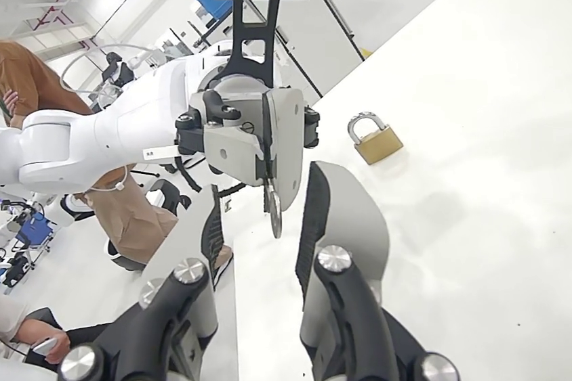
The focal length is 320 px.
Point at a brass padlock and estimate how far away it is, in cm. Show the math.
Position in the image: (381, 143)
Endpoints: (355, 147), (387, 125)
Size in pixels = sqrt((387 - 355)**2 + (147 - 125)**2) = 39 px
True size ~ 4.3 cm
Distance from the camera = focal length * true size / size in pixels = 320 * 4.3 / 39 = 35.3 cm
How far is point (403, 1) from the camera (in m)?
2.655
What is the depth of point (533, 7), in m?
0.361
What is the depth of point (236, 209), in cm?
57.4
